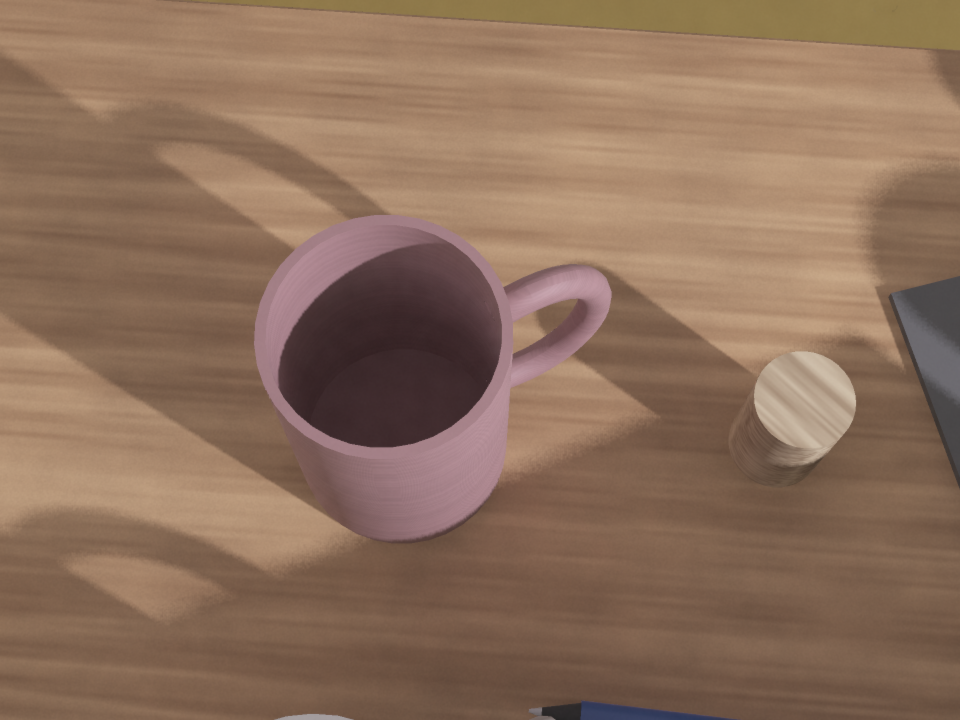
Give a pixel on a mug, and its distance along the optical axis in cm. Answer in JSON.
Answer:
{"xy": [406, 368], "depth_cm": 50.0}

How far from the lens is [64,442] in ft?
1.63

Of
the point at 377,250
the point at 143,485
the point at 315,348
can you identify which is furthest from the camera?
the point at 143,485

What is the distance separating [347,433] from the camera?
1.616 feet

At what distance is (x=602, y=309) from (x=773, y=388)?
0.189 feet

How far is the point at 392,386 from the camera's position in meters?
0.50

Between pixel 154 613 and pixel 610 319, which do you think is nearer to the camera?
pixel 154 613

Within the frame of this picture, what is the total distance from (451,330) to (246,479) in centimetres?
8.6

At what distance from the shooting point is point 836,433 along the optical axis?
0.45m

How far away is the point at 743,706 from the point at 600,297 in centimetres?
14.0

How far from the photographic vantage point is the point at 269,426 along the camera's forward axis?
1.633 ft

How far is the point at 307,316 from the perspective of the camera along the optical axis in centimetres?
43.6

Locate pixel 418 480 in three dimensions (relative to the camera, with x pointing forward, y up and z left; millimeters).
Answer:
(409, -33, 17)

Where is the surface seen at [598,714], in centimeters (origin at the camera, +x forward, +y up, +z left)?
(45.8, -10.9, -3.6)

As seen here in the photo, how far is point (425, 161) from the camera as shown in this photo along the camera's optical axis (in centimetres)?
52.9

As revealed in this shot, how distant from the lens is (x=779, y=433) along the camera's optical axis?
1.465ft

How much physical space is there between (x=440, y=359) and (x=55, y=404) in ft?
0.42

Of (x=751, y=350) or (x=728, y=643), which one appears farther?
(x=751, y=350)
